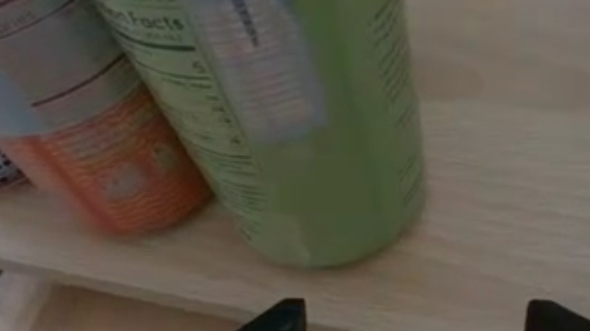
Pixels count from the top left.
[INFO] the spot at pixel [11, 238] vs the spot at pixel [585, 189] depth delta: 4.8 cm
[INFO] nearer of the spot at pixel [182, 273] and the light green can located at [270, 57]: The light green can located at [270, 57]
[INFO] nearest to cam (the spot at pixel [460, 61]|the spot at pixel [253, 227]): The spot at pixel [253, 227]
[INFO] depth reading for the spot at pixel [228, 150]: 14.6 cm
[INFO] camera-to-spot at pixel [129, 33] distance: 12.6 cm
[INFO] real distance the spot at pixel [11, 238] to the light green can located at [270, 57]: 14.9 cm
